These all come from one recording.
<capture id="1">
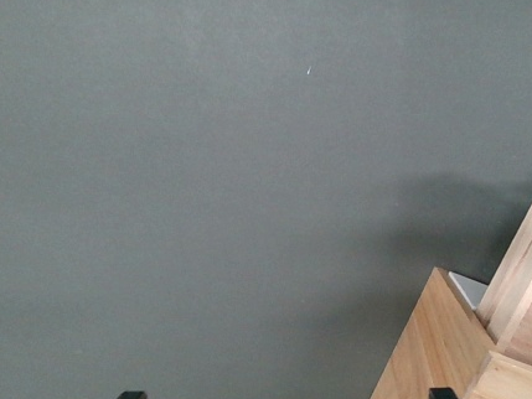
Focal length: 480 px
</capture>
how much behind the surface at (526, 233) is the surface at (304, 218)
Approx. 15.9 cm.

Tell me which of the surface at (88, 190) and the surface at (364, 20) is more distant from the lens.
The surface at (88, 190).

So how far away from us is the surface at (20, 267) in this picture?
Approx. 59.4 cm.

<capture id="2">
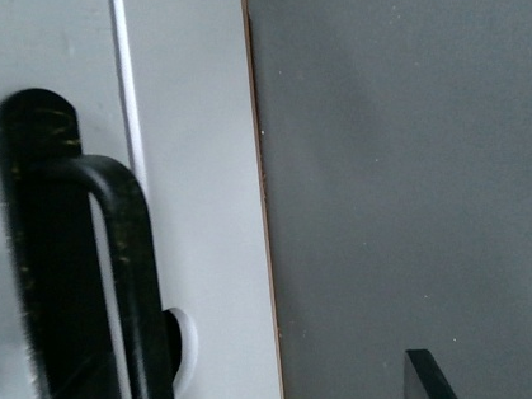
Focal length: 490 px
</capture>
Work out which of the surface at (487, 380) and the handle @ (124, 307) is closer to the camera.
The handle @ (124, 307).

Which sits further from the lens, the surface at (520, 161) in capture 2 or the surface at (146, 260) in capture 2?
The surface at (520, 161) in capture 2.

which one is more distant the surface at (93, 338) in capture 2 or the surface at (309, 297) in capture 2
The surface at (309, 297) in capture 2.

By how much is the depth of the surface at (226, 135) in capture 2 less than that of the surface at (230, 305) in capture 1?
31.1 cm.

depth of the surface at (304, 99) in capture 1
Approx. 50.9 cm.

